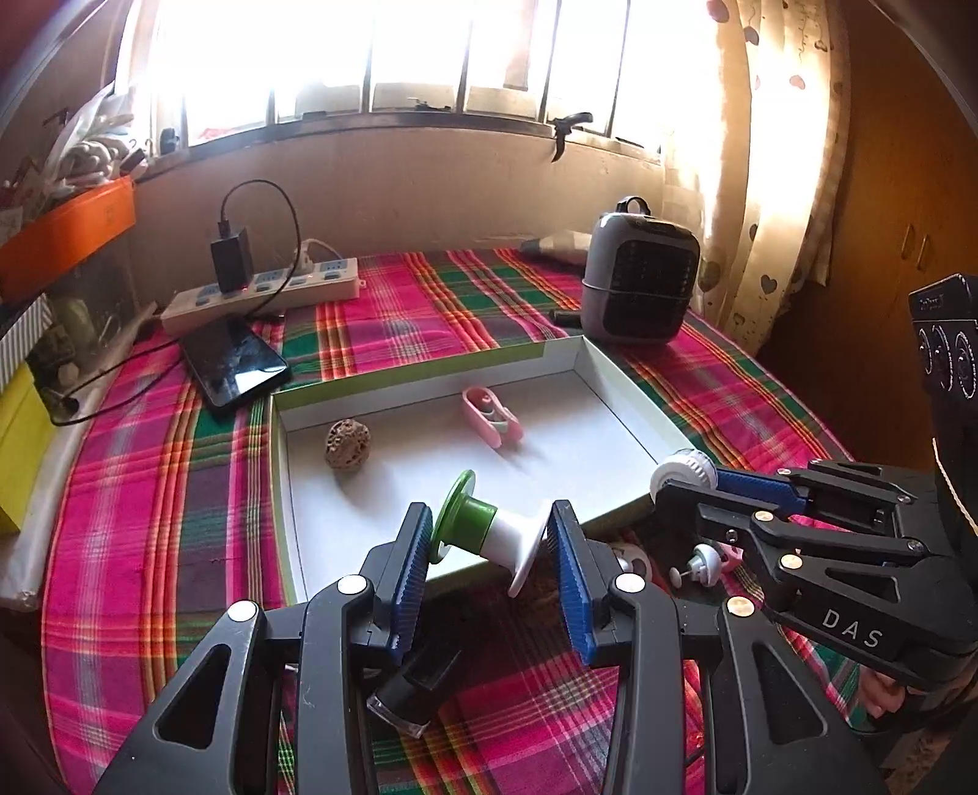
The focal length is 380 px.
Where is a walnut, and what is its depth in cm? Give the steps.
Location: (346, 443)
Endpoints: (345, 473), (350, 418)
Size in pixels = sqrt((350 - 345)^2 + (473 - 418)^2) = 55 px
Physical size ≈ 3.2 cm
Depth = focal length * physical size / size in pixels = 380 * 3.2 / 55 = 22.1 cm
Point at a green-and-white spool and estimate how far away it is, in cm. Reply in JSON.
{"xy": [485, 534], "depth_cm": 11.0}
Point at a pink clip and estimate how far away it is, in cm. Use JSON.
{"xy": [492, 417], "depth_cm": 25.3}
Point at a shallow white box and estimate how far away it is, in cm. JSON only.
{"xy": [631, 398], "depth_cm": 26.1}
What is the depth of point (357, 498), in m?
0.206
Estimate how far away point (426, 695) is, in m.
0.117
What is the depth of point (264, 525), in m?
0.183
